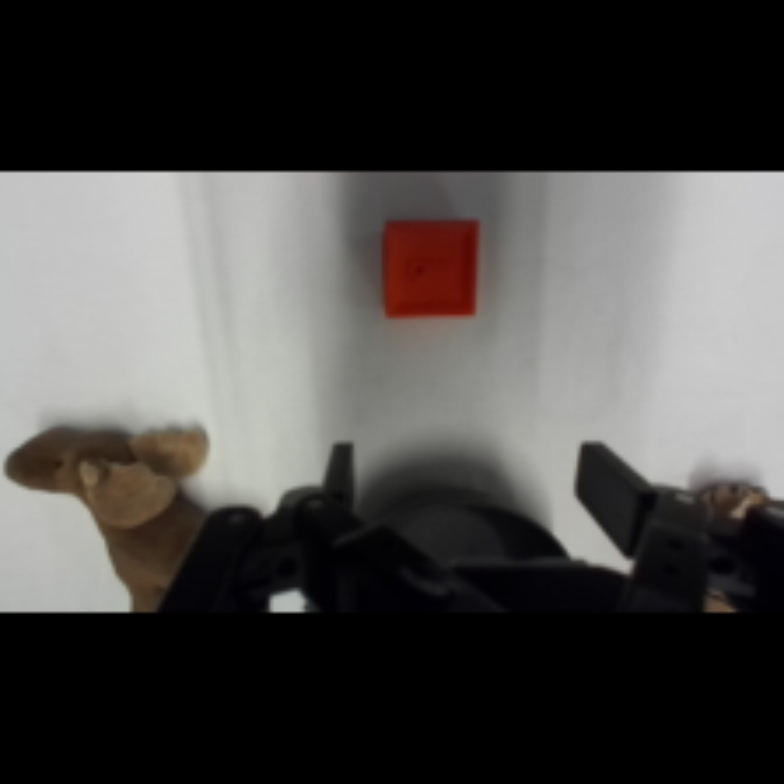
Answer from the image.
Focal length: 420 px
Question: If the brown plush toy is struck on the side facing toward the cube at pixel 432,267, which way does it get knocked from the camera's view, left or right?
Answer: Left.

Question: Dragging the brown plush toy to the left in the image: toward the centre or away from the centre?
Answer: Away from the centre.

